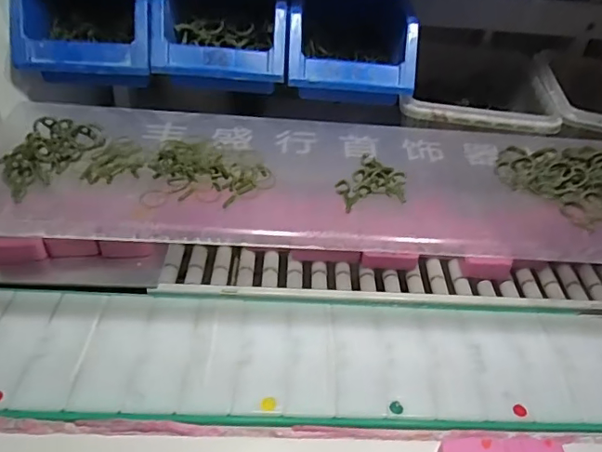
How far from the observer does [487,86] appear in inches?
26.09

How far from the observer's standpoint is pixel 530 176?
0.45 metres

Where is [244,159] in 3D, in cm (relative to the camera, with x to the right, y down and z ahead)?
(-4.6, -5.4, 44.6)

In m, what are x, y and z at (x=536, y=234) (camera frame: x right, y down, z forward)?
(0.187, 0.007, 0.402)

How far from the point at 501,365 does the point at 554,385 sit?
4.3cm

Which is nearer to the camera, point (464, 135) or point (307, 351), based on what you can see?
point (307, 351)

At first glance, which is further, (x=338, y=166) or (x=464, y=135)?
(x=464, y=135)

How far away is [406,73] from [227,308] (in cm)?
28.1

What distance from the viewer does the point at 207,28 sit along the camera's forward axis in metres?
0.55

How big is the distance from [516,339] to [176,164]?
0.32 metres

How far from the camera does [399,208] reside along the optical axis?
41.7cm

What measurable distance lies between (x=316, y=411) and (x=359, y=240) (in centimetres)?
13.0

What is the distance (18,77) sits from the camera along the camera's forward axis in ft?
1.77

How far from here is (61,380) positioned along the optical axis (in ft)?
1.26

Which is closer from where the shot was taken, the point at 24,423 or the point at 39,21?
the point at 24,423

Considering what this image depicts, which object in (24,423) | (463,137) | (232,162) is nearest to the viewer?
(24,423)

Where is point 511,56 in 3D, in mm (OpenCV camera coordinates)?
(264, -211, 657)

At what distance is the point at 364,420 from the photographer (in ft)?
1.21

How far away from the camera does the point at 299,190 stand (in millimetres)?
429

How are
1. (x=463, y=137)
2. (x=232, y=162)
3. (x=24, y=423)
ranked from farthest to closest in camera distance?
1. (x=463, y=137)
2. (x=232, y=162)
3. (x=24, y=423)

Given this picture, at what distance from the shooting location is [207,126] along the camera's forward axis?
498 mm

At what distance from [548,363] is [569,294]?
0.12 metres

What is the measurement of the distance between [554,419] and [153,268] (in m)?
0.37
